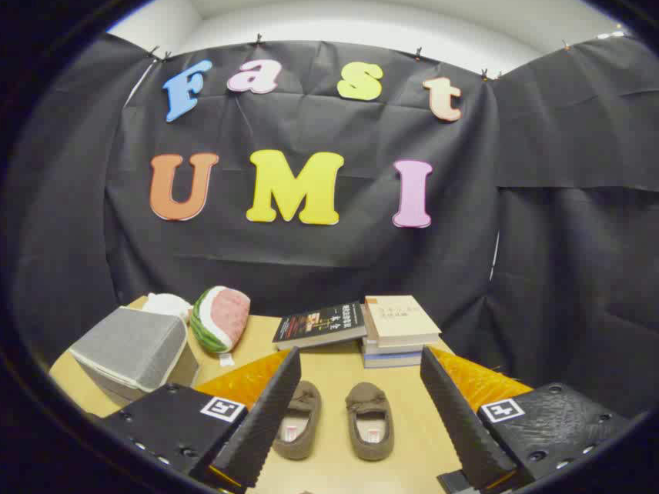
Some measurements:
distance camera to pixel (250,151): 897 mm
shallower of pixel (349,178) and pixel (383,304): pixel (383,304)
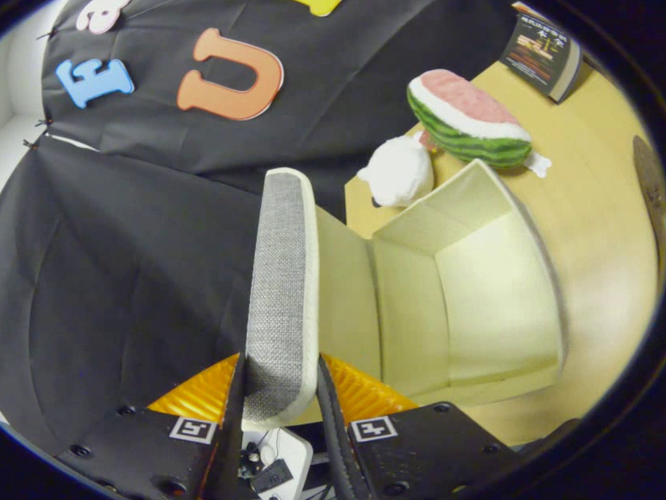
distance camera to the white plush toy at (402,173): 475 mm
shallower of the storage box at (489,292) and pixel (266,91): the storage box at (489,292)
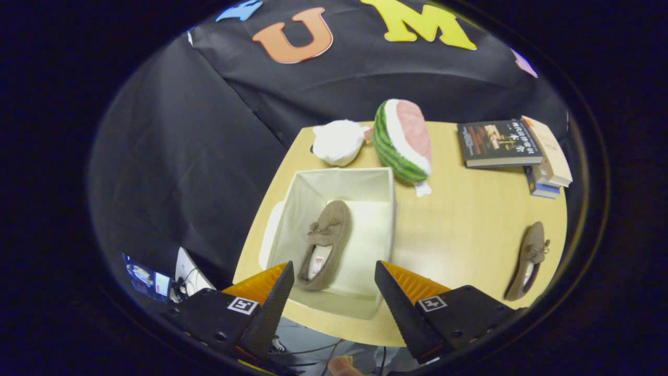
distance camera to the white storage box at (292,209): 312 mm
